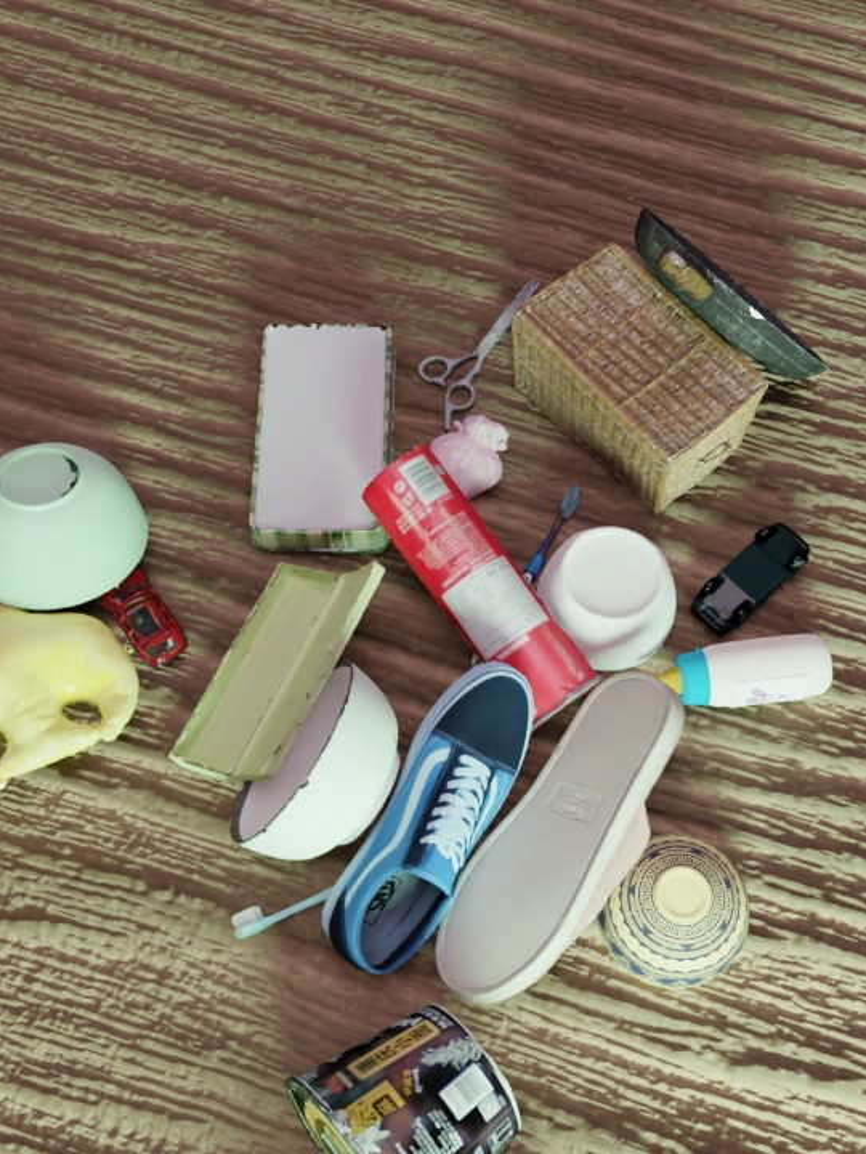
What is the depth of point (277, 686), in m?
1.105
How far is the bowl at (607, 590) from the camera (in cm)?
117.4
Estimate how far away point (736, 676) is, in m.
1.128
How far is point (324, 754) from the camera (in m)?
1.038
